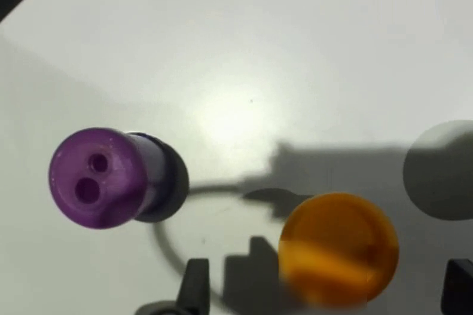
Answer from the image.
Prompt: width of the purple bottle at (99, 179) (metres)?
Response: 0.042

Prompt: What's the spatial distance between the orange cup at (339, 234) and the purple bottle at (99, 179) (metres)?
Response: 0.106

